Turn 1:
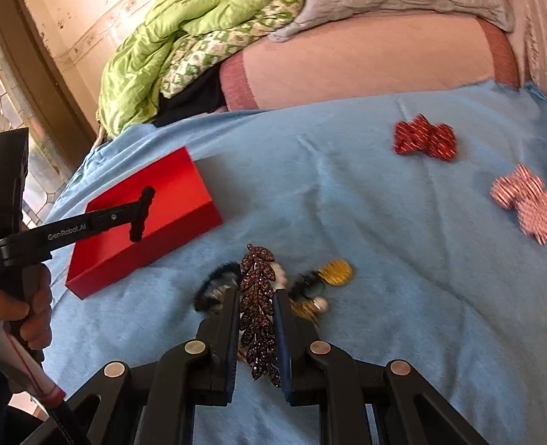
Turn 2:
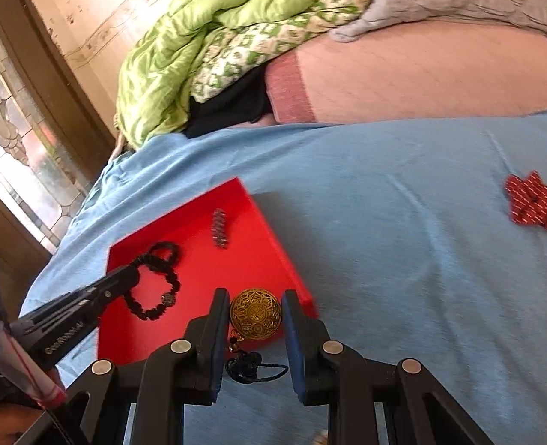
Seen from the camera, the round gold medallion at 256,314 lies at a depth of 11 cm.
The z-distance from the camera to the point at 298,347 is 8 cm.
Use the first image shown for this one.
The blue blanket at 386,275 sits 20 cm from the camera.
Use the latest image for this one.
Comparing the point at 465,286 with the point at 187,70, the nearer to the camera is the point at 465,286.
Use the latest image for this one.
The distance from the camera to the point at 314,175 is 38 cm.
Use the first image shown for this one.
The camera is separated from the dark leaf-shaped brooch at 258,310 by 12 cm.
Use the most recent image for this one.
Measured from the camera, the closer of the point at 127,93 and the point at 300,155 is the point at 300,155.
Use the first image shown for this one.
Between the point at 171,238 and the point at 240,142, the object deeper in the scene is the point at 240,142.
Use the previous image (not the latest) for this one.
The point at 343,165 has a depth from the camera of 33 cm.
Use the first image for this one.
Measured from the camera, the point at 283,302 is 11 cm away.
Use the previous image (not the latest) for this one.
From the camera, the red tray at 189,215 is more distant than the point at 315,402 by 23 cm.
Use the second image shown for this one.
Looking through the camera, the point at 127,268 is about 19 cm away.
